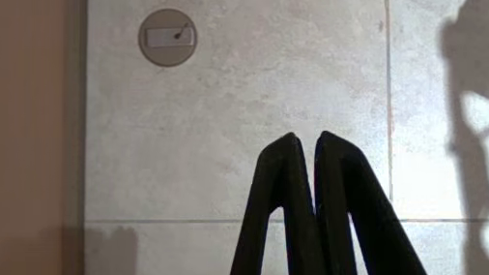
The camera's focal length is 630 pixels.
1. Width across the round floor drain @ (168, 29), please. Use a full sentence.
A grasp on the round floor drain @ (168, 29) requires a jaw opening of about 5.8 centimeters.
